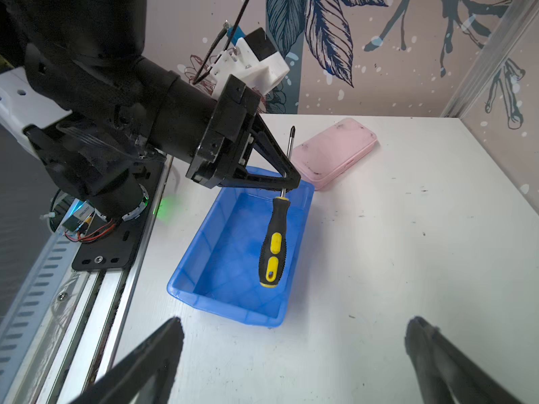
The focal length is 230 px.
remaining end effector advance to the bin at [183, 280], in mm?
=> 138 millimetres.
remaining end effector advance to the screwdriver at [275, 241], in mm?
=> 118 millimetres.
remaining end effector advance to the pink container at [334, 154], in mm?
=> 373 millimetres.
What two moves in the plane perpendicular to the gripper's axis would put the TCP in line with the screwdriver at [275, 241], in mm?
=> Left 21 millimetres, down 44 millimetres.
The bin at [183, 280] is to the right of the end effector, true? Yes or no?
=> No.
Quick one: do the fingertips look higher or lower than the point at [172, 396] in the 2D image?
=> Higher.
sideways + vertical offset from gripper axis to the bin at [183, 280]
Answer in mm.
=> Left 135 millimetres, down 112 millimetres.
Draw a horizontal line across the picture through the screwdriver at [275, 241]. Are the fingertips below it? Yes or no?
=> Yes.
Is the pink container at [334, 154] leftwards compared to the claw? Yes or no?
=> No.
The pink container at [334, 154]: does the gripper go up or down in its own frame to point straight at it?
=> Down.
